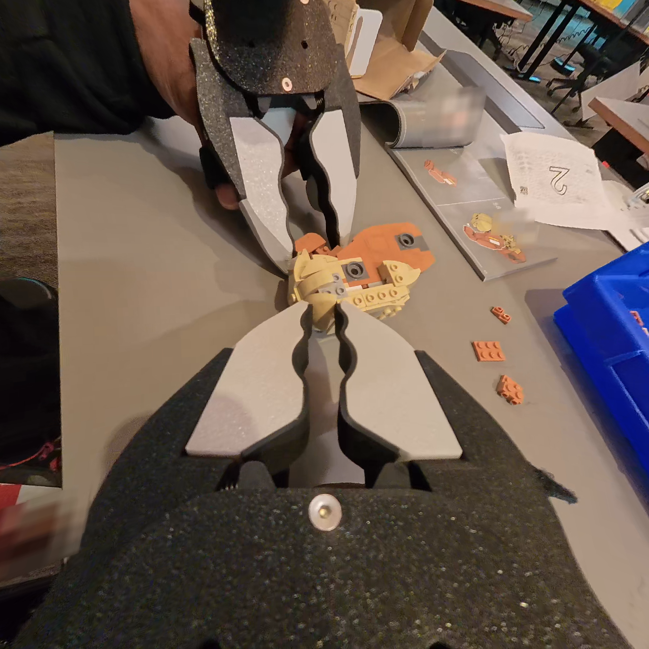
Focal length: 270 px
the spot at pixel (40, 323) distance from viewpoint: 23.3 centimeters
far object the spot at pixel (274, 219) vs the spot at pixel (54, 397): the spot at pixel (54, 397)
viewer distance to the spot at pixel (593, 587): 15.6 centimeters
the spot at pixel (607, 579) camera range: 16.0 centimeters
